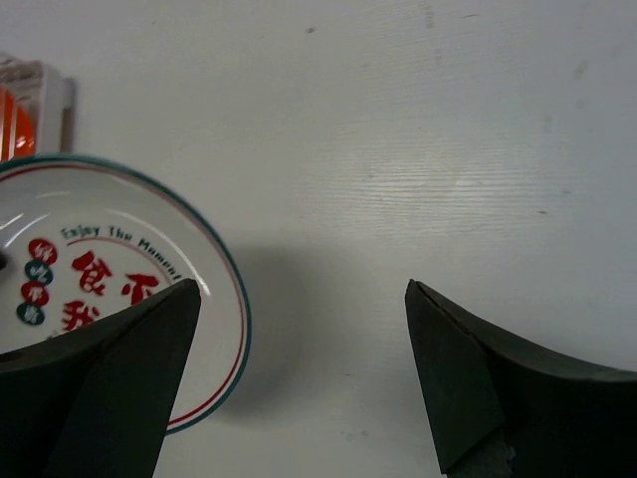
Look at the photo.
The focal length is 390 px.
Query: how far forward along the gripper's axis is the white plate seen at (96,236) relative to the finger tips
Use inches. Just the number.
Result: 3.0
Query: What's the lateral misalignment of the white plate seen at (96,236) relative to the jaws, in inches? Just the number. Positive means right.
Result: -5.3
